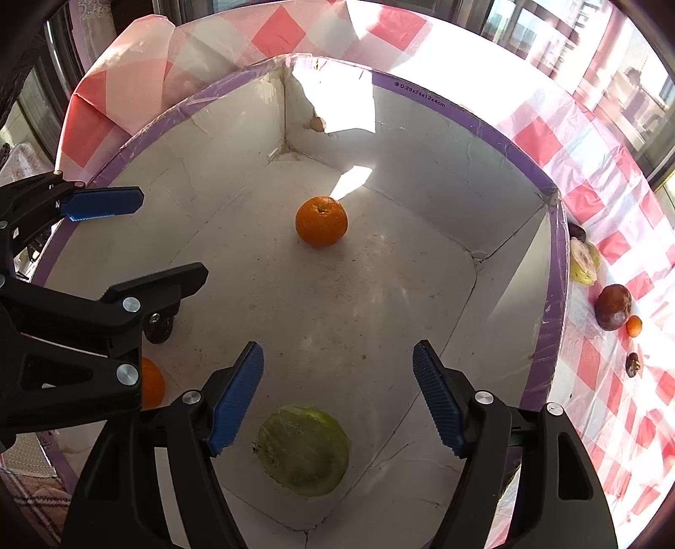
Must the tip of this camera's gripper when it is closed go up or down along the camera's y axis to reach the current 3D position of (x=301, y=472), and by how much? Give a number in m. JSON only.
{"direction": "down", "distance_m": 0.078}

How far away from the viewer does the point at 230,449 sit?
15.3 centimetres

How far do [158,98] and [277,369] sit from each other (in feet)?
0.714

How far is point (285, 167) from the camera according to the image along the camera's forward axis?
0.821 feet

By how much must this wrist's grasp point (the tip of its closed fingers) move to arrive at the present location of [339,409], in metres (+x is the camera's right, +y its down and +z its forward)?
(-0.001, 0.057, 0.044)

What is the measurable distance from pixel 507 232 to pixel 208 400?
8.79 inches

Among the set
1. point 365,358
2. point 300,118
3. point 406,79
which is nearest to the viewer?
point 365,358

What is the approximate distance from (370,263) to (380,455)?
15.5 cm

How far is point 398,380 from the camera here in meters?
0.184

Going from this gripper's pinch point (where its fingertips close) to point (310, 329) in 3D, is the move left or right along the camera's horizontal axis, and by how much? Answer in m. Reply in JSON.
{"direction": "left", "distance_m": 0.022}

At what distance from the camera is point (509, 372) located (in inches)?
4.15

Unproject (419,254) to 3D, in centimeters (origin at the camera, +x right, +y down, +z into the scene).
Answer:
(7.2, -2.4, 22.5)

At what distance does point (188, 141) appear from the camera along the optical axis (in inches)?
5.90

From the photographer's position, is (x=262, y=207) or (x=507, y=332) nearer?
(x=507, y=332)

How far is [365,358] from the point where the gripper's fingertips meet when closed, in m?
0.066

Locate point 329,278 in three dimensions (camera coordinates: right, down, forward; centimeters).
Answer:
(-0.7, -0.2, 21.1)

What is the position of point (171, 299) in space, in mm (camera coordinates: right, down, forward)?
(-68, 7, 90)

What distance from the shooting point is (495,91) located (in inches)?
7.90

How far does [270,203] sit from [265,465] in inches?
8.55

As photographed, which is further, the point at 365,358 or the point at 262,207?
the point at 262,207

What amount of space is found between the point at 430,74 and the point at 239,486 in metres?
0.449

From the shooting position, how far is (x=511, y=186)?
0.490 feet

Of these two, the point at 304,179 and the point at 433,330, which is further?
the point at 304,179

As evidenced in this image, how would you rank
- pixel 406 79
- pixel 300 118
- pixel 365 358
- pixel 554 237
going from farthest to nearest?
pixel 406 79 → pixel 300 118 → pixel 365 358 → pixel 554 237

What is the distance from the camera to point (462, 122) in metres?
0.145

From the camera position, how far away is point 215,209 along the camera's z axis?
224mm

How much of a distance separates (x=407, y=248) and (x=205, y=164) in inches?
7.49
